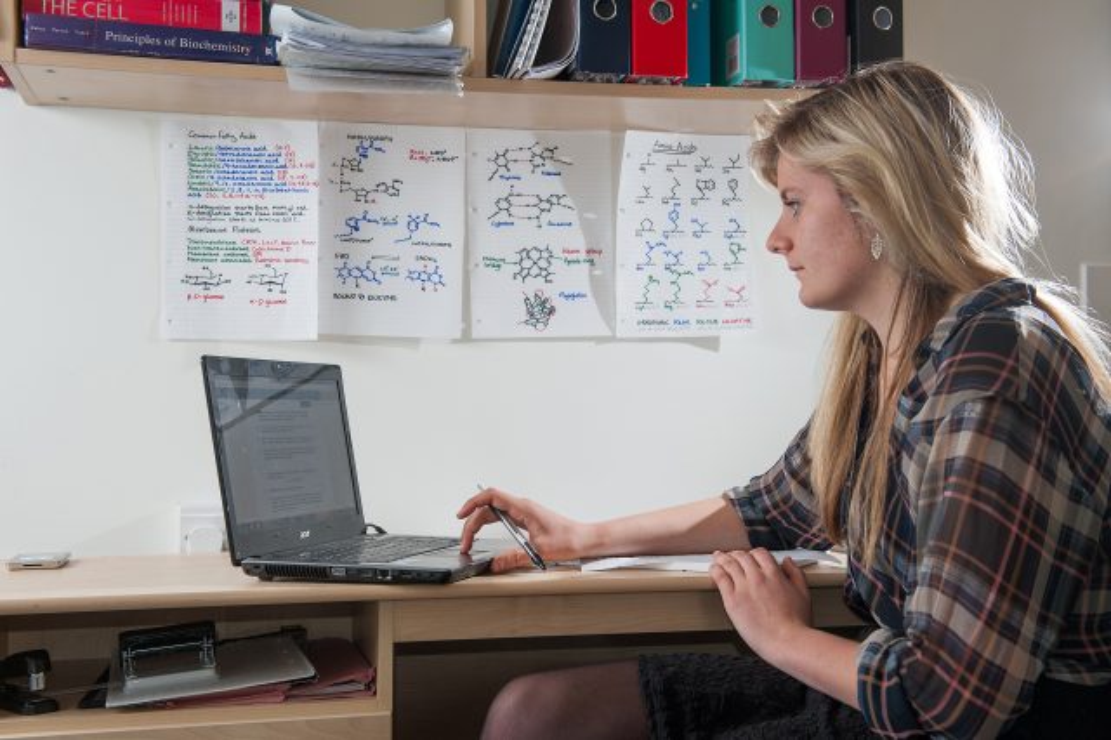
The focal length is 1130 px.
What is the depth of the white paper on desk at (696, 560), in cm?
148.0
